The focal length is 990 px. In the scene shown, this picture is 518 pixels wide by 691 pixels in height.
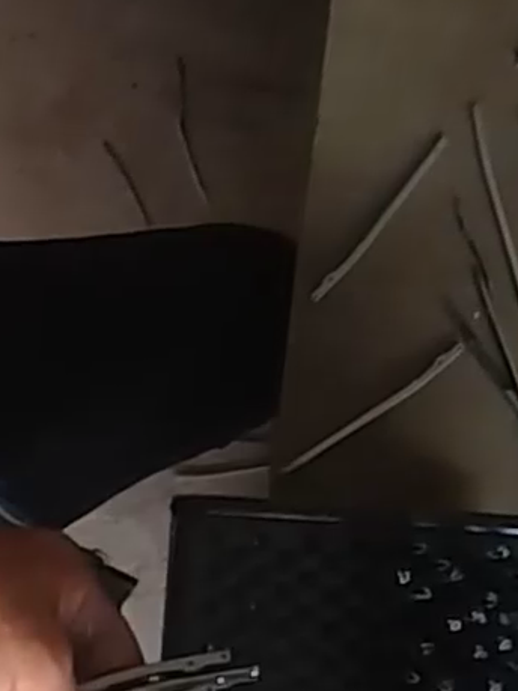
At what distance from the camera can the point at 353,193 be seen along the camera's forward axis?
48.1 cm

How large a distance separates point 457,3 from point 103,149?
1.896 ft

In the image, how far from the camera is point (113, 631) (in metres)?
0.32

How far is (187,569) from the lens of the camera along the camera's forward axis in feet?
1.15

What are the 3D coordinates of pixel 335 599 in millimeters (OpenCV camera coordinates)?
(27, 91, 354)

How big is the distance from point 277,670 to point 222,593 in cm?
3.3

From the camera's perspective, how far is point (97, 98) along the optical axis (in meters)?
1.04

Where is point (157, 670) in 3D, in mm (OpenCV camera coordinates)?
(-33, 106, 319)

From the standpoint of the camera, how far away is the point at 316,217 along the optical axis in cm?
47.7

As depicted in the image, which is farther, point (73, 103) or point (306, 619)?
point (73, 103)

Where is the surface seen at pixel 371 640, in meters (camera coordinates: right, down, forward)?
(0.040, 0.105, 0.350)

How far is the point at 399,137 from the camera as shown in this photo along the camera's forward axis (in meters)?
0.49

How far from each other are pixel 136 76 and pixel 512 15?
23.79 inches

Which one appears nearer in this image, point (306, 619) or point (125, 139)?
point (306, 619)

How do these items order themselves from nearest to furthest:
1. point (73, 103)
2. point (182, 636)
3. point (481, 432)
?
point (182, 636)
point (481, 432)
point (73, 103)

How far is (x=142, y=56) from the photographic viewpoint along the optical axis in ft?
3.49

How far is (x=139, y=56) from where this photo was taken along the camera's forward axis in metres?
1.06

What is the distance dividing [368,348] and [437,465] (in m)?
0.06

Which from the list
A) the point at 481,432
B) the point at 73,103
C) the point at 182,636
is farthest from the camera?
the point at 73,103

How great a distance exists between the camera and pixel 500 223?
49.1 cm

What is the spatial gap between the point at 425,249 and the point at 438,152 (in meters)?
0.05

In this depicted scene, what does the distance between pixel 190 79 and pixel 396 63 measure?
591mm

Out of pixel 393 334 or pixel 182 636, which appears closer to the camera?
pixel 182 636
